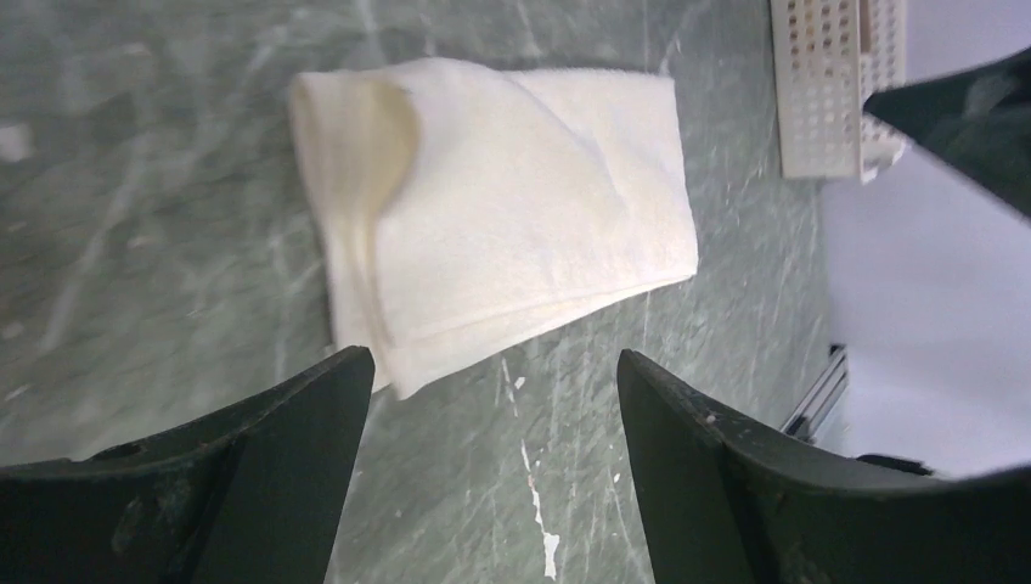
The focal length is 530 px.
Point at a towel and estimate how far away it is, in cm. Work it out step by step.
Pixel: (491, 177)
Edge pixels: (476, 64), (517, 343)
Size in the image = sqrt((517 - 476)**2 + (343 - 64)**2) = 282 px
True size ~ 15.7 cm
Distance from the camera = focal length * true size / size in the image = 530 * 15.7 / 282 = 29.5 cm
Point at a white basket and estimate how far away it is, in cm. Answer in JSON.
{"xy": [839, 37], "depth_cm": 52.1}
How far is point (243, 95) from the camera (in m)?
0.216
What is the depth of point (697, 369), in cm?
49.6
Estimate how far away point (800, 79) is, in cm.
55.5
